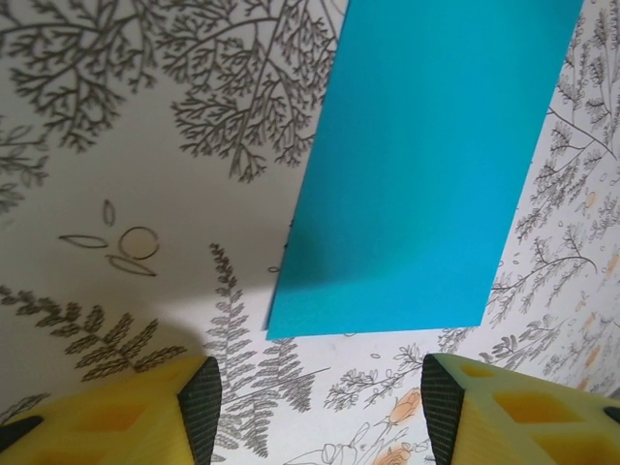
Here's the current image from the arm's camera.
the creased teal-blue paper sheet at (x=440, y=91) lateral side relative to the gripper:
right
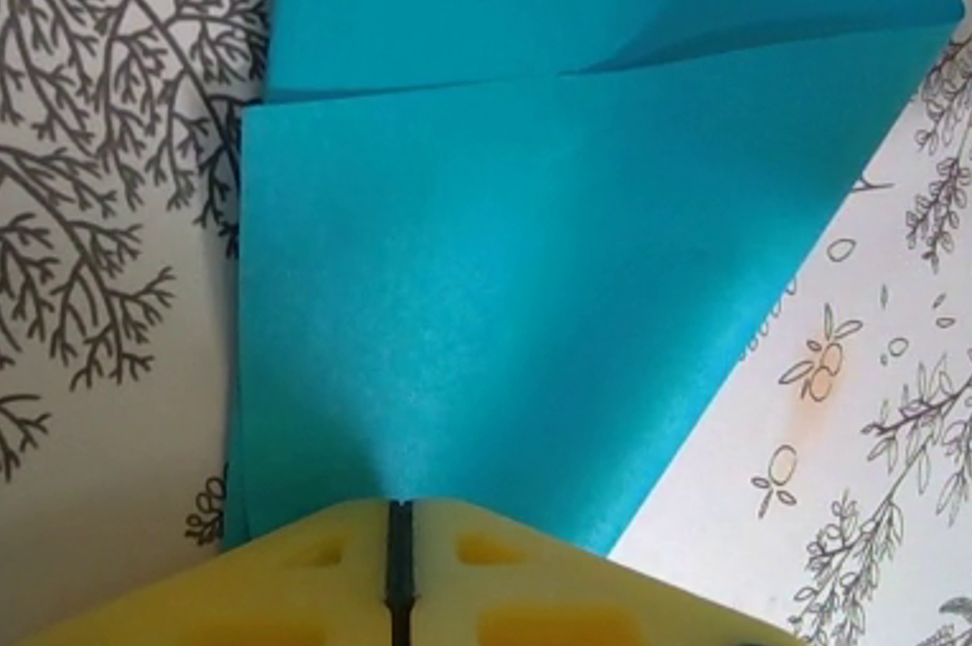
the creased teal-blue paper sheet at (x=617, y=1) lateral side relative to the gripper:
right
